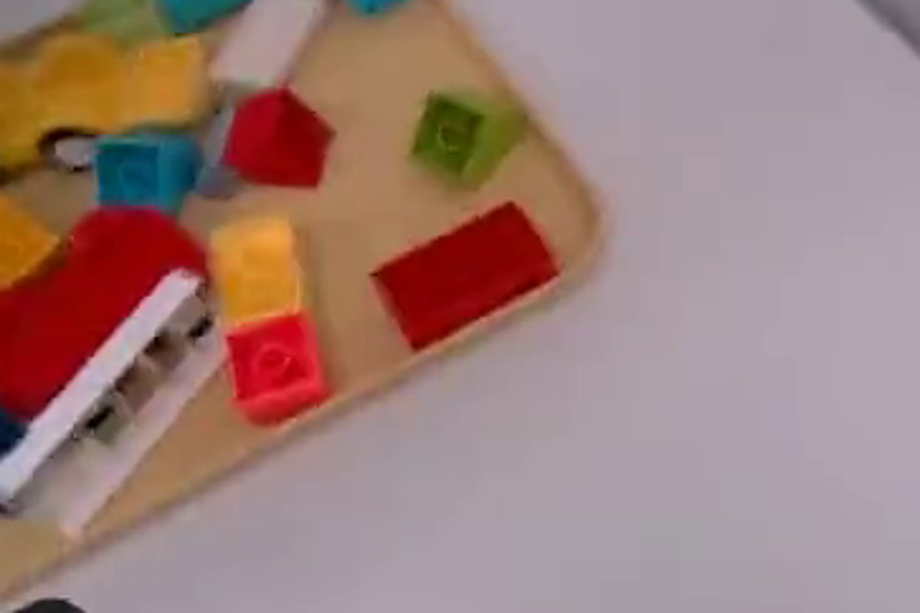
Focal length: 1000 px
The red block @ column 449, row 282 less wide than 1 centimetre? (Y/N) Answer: N
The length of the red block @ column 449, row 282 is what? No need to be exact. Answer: about 6 centimetres
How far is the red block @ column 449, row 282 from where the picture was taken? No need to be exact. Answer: about 38 centimetres
